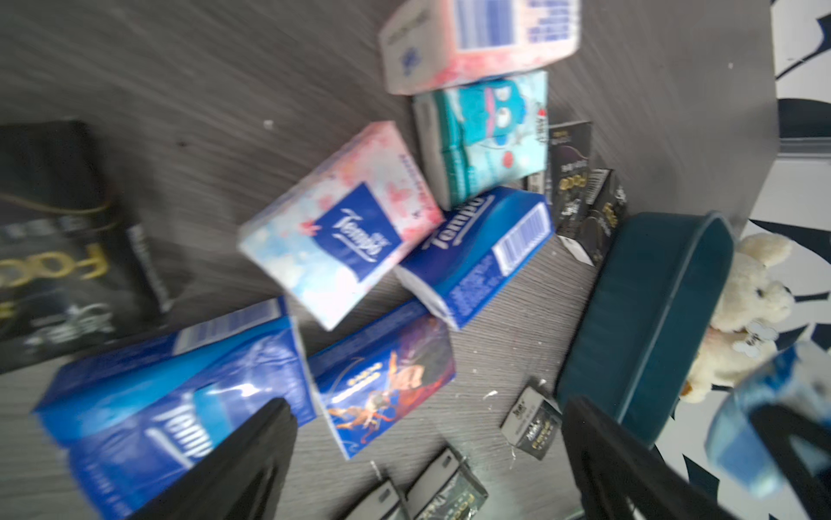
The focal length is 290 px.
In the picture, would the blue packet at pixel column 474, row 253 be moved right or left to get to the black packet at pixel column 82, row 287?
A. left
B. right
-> A
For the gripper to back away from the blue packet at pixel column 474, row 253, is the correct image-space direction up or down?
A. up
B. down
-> B
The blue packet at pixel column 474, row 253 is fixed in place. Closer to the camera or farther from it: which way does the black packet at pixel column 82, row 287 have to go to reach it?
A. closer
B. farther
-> B
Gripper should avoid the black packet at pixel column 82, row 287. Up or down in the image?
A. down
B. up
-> A
